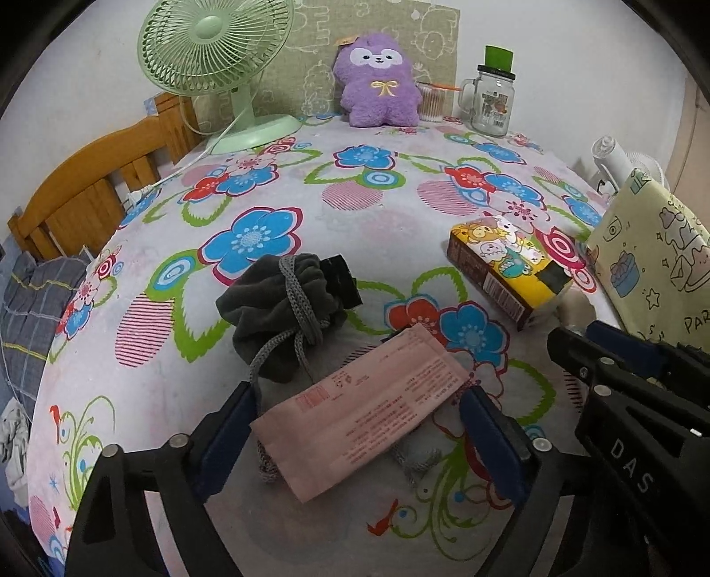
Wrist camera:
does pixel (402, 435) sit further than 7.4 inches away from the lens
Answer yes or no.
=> No
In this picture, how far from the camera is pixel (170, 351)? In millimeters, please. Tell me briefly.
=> Pixel (170, 351) lies at roughly 133 millimeters from the camera.
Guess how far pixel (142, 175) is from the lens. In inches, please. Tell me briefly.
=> Seen from the camera, pixel (142, 175) lies at a depth of 17.2 inches.
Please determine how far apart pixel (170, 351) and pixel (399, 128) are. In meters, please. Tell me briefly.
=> Pixel (399, 128) lies at a distance from pixel (170, 351) of about 0.447 meters.
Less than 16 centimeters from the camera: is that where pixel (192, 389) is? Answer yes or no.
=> Yes
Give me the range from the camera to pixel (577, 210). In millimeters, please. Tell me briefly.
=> Pixel (577, 210) appears at a camera distance of 234 millimeters.
